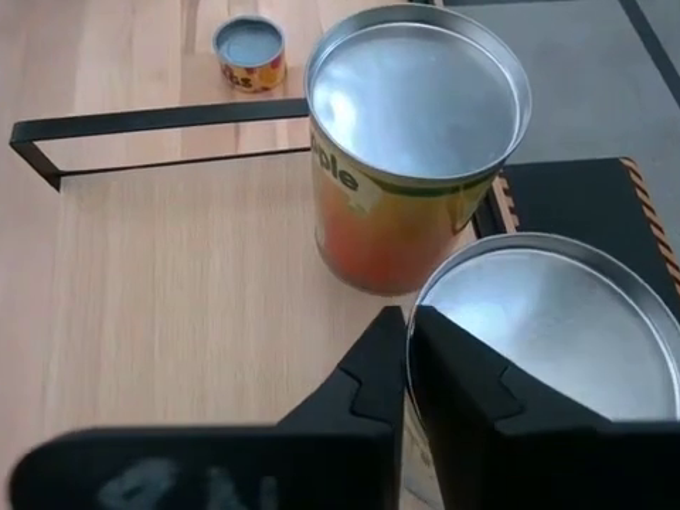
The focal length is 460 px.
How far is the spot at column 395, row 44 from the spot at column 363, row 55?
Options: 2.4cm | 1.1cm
1.1cm
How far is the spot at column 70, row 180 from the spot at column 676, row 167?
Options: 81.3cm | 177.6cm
177.6cm
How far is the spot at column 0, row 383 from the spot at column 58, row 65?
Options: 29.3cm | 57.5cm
29.3cm
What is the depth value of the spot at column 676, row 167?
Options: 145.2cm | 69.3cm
145.2cm
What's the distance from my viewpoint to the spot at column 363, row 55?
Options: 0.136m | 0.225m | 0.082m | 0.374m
0.136m
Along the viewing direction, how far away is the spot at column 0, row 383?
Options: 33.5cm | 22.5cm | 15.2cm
33.5cm
